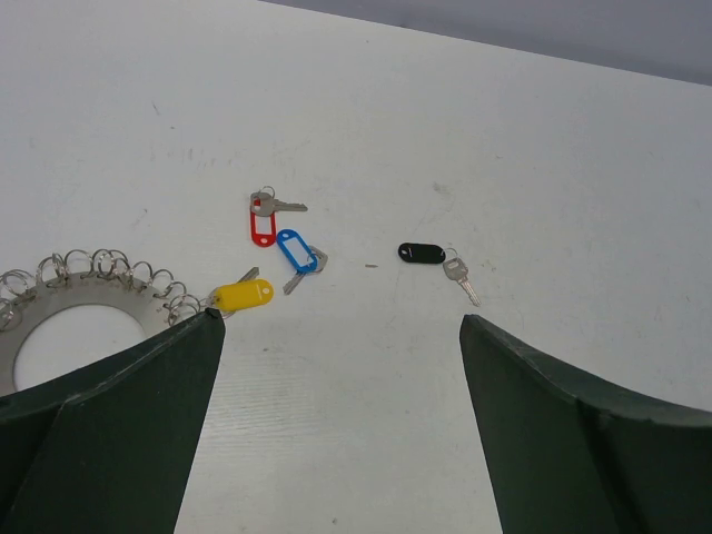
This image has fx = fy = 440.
Q1. Reading the picture like a line of English text, which of the metal key @ (456, 269) or the yellow key @ (240, 295) would you reach last?
A1. the metal key

Q2. Reading the camera's view from left to right, is the gripper reached before the yellow key @ (240, 295)?
A2. no

Q3. If the image's left-right axis were kept as is, which side of the black-tagged key @ (414, 253) would the blue-tagged key @ (290, 241) be on: left or right?
A3. left

